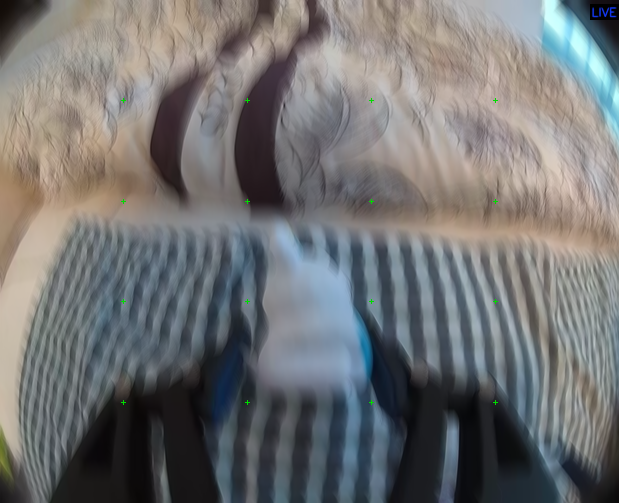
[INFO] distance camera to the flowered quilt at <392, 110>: 0.168 m.
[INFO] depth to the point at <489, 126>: 0.165 m.
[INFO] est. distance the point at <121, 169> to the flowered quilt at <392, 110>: 0.264 m.
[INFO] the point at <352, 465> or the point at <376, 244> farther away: The point at <376, 244>.
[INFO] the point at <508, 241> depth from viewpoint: 0.171 m.
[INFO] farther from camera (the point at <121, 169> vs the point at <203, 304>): The point at <121, 169>.
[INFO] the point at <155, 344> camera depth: 0.133 m.
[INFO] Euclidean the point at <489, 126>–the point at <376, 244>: 0.171 m.
